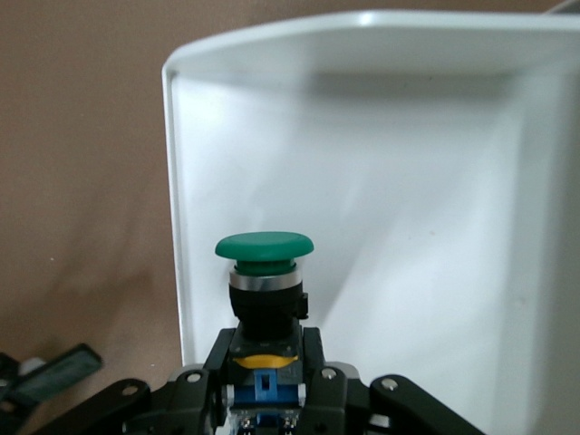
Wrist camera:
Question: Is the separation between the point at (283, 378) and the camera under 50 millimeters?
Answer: No.

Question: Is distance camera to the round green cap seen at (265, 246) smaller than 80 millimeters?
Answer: No.

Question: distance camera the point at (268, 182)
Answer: 240 millimeters.

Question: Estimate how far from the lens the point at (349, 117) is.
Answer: 240 millimeters.

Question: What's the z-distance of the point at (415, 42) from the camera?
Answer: 199 millimeters.

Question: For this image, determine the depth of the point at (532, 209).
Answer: 232 millimeters.

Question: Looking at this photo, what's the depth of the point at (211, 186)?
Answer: 238 millimeters.

